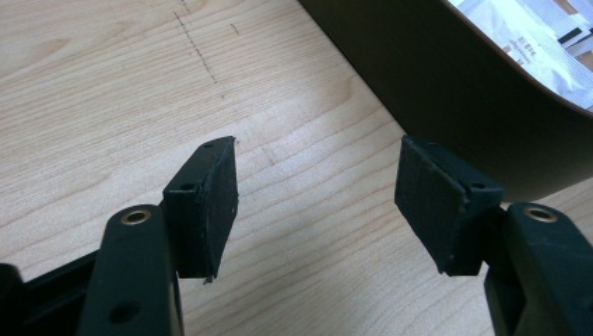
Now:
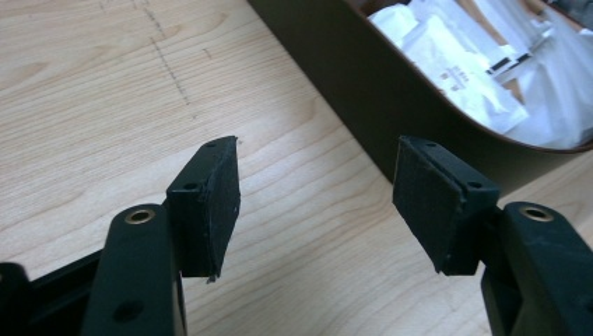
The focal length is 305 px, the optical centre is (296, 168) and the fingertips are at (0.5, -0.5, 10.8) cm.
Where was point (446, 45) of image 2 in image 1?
[509, 14]
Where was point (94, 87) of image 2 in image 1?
[117, 65]
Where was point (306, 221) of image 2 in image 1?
[346, 210]
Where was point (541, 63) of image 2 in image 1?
out of view
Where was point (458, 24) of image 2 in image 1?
out of view
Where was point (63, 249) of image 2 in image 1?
[89, 236]
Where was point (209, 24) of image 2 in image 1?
out of view
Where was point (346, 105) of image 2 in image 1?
[388, 84]
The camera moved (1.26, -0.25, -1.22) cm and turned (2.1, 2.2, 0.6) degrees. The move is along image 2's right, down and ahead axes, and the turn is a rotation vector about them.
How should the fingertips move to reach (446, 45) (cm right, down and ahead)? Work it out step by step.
In image 1: (509, 14)
Lens distortion: small
With the camera's turn undone = (509, 14) rotated by (-2.1, -2.2, -0.6) degrees = (487, 29)
Parallax in x = 487 - 446 = 41 px
Pixels from centre = 487 - 296 = 191 px
Depth = (focal length * move right - pixels from centre * move ahead) / parallax = (305 * 1.26 - 191 * (-1.22)) / 41 = (384.3 - (-233.02)) / 41 = 617.32 / 41 = 15.1 cm
Right of the camera = (x - centre x) * depth / focal length = (446 - 296) * 15.1 / 305 = 7.4 cm
Down from the camera = (y - centre y) * depth / focal length = (45 - 168) * 15.1 / 305 = -6.1 cm
Offset = (right, down, depth) - fingertips = (7.4, -6.1, 15.1) - (0.5, -0.5, 10.8) = (6.9, -5.6, 4.3) cm
Is that point where the fingertips would close? no
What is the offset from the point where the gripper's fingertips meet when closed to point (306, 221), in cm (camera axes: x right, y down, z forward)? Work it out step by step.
In image 1: (346, 210)
Lens distortion: small
With the camera's turn undone = (346, 210) rotated by (-2.1, -2.2, -0.6) degrees = (335, 221)
Parallax in x = 335 - 306 = 29 px
Pixels from centre = 335 - 296 = 39 px
Depth = (focal length * move right - pixels from centre * move ahead) / parallax = (305 * 1.26 - 39 * (-1.22)) / 29 = (384.3 - (-47.58)) / 29 = 431.88 / 29 = 14.9 cm
Right of the camera = (x - centre x) * depth / focal length = (306 - 296) * 14.9 / 305 = 0.5 cm
Down from the camera = (y - centre y) * depth / focal length = (221 - 168) * 14.9 / 305 = 2.6 cm
Offset = (right, down, depth) - fingertips = (0.5, 2.6, 14.9) - (0.5, -0.5, 10.8) = (0.0, 3.1, 4.1) cm
Is that point where the fingertips would close? no
